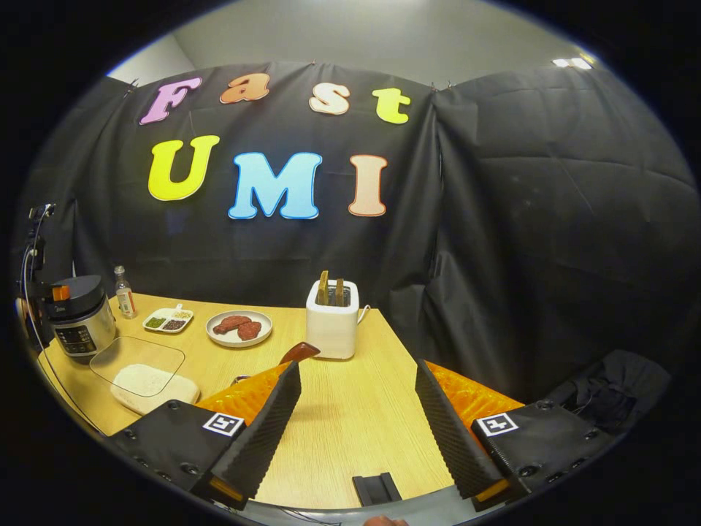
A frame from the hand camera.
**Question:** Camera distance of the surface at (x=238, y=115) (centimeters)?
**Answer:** 75.7 cm

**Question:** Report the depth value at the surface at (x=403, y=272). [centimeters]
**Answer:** 105.9 cm

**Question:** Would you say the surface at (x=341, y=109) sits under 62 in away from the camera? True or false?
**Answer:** True

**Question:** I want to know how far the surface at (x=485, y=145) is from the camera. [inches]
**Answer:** 29.6 in

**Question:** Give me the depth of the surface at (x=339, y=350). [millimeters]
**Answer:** 540 mm

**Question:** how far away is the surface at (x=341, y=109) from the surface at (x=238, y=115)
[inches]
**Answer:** 19.3 in

